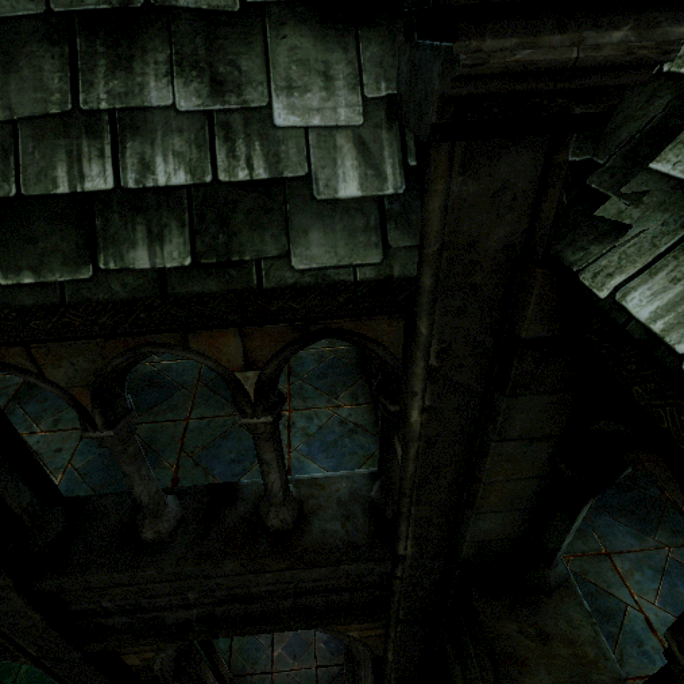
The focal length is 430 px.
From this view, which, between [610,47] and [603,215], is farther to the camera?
[603,215]

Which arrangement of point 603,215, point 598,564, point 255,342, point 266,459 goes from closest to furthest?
point 603,215 < point 255,342 < point 266,459 < point 598,564

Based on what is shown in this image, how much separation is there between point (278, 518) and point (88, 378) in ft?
5.80

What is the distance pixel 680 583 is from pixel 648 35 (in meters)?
4.55

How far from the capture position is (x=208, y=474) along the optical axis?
4.98m

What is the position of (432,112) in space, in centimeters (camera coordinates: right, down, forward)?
(28, -71, 139)

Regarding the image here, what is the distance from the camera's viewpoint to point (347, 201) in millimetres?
1854

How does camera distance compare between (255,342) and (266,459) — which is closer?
(255,342)

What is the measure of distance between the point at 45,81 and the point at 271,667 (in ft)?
30.3

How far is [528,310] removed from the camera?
71.9 inches

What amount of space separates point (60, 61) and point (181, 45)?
512mm

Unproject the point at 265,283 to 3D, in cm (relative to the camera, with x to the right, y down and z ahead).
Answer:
(-33, -24, 181)

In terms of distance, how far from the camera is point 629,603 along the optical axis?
146 inches

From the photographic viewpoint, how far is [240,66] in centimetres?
188

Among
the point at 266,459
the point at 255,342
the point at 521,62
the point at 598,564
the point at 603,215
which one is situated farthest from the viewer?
the point at 598,564

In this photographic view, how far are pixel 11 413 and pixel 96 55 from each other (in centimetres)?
590

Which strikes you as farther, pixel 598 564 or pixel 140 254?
pixel 598 564

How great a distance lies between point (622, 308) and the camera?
1460 mm

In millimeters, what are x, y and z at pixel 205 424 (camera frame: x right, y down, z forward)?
(-1825, 1114, 5649)

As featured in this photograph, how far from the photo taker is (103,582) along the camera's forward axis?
10.2ft

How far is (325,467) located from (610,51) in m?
4.56

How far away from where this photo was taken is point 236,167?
72.8 inches

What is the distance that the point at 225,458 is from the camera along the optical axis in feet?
17.0
